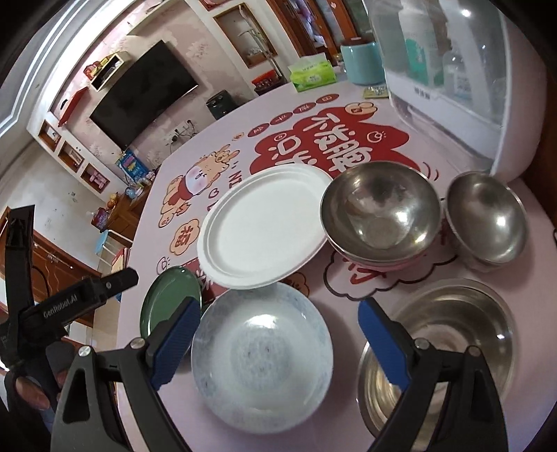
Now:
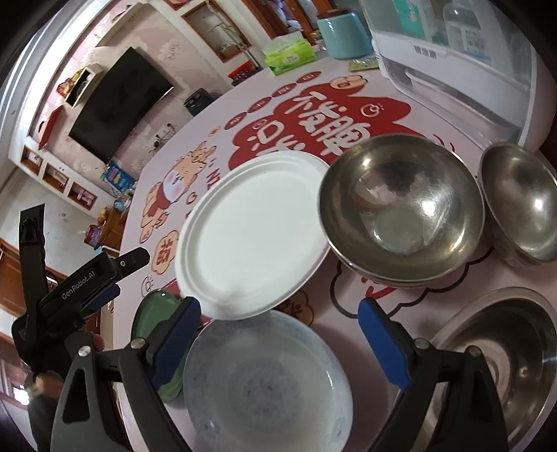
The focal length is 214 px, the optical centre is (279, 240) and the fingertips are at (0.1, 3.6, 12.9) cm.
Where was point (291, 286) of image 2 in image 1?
[293, 266]
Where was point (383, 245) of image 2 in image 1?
[365, 241]
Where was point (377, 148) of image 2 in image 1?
[367, 171]
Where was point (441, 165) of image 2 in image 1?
[414, 187]
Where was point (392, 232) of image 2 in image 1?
[374, 232]
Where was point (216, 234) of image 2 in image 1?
[234, 225]
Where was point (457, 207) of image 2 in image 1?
[422, 218]
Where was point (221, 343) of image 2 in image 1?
[231, 310]
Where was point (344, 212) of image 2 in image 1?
[338, 216]
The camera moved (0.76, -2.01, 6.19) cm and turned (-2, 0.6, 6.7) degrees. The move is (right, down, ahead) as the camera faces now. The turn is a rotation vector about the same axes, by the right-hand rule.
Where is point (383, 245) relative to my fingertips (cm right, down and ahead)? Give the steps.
Same point in image 1: (365, 241)
Lens distortion: too large to triangulate
Estimated depth ≈ 14.4 cm
Right of the camera ≈ 7.6 cm
Down from the camera ≈ 0.4 cm
From the fingertips = (right, down, depth) − fingertips = (7.6, 0.4, 14.4) − (0.1, 3.6, 12.9) = (7.5, -3.2, 1.5) cm
Would closing now pinch that exact spot? no
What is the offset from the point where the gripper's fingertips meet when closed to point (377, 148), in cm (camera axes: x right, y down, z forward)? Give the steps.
Same point in image 1: (367, 171)
Lens distortion: too large to triangulate
Estimated depth ≈ 14.2 cm
Right of the camera ≈ 7.6 cm
Down from the camera ≈ -7.1 cm
From the fingertips = (right, down, depth) − fingertips = (7.6, -7.1, 14.2) − (0.1, 3.6, 12.9) = (7.5, -10.7, 1.3) cm
Would closing now pinch that exact spot? no
